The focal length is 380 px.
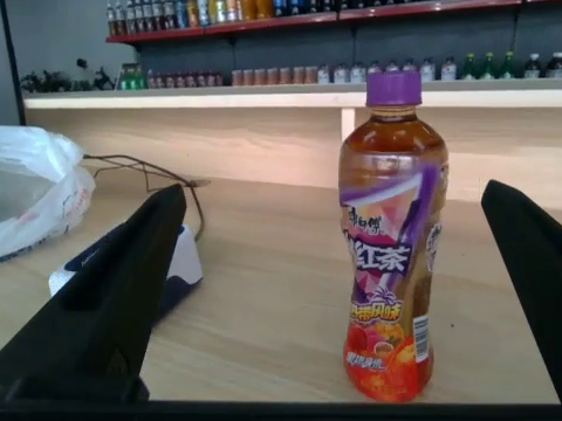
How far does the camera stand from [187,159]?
2.611 ft

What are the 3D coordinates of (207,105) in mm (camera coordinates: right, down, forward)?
(-111, -160, 602)

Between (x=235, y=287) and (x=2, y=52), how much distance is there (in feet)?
2.365

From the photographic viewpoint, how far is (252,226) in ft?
1.808

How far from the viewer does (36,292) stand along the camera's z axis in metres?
0.449

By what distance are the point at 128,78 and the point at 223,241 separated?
2.239 meters

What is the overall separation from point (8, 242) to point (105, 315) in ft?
1.777

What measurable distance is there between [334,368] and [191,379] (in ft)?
0.364

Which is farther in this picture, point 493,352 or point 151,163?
point 151,163

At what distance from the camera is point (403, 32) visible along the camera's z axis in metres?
1.793

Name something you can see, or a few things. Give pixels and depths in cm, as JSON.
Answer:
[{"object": "tea bottle", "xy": [390, 239], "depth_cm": 20.3}]

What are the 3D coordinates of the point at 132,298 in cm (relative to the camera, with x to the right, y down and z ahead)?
(-3.2, 1.9, 8.6)

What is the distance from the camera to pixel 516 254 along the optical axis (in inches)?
3.91

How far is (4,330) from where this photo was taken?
39.4 centimetres

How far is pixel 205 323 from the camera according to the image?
36.6 cm

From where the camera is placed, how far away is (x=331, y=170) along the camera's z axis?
2.105 ft

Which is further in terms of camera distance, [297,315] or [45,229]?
[45,229]

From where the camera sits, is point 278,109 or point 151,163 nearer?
point 278,109
